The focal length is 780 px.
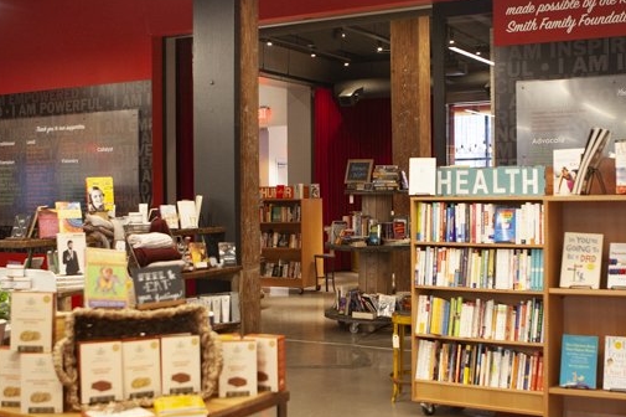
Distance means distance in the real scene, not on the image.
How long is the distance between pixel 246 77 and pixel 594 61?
3078 mm

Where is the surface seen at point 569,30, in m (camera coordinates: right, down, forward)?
(2.23, -1.55, 6.70)

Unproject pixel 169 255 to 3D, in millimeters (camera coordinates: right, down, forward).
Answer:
(-982, 319, 5434)

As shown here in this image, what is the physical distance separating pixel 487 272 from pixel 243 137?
2987 millimetres

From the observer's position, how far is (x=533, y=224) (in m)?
4.80

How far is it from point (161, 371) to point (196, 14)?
17.2 feet

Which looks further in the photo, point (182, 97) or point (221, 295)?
point (182, 97)

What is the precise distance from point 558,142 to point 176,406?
5058 millimetres

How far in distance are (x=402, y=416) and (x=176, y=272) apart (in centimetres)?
289

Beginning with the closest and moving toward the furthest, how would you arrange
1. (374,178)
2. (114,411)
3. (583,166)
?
(114,411), (583,166), (374,178)

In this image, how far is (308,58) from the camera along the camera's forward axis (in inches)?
613

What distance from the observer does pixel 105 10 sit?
30.3ft

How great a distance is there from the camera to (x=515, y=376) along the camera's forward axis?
501 centimetres

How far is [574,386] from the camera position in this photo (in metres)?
3.35

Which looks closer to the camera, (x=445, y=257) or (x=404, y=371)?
(x=445, y=257)

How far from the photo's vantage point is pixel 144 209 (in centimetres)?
625

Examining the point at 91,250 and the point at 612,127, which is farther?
the point at 612,127

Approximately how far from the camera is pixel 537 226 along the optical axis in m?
4.79

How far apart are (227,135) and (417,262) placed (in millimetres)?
2502

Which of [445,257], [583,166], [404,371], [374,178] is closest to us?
[583,166]

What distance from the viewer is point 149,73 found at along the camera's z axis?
8933 millimetres

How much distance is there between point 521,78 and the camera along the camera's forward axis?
22.6 ft

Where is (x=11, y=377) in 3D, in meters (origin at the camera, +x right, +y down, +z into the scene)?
(-0.99, 0.56, 2.65)
